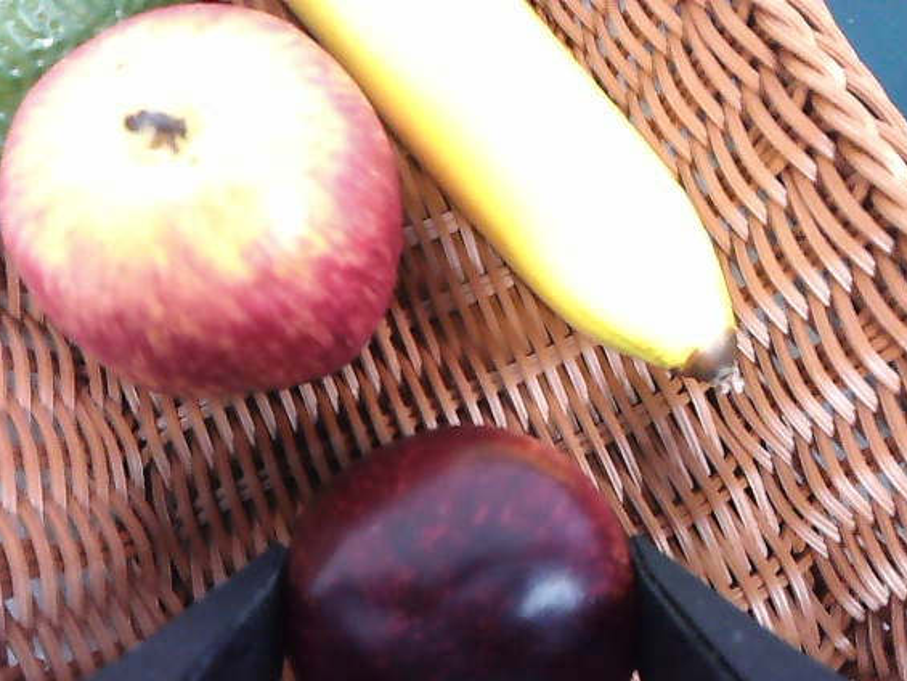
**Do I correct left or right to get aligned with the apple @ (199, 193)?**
left

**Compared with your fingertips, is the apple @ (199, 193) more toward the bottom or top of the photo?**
top

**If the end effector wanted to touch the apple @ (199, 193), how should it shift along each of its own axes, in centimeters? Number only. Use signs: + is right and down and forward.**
(-4, -6, 1)

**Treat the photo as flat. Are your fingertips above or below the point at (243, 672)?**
above

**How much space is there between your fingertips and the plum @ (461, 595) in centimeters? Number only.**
3

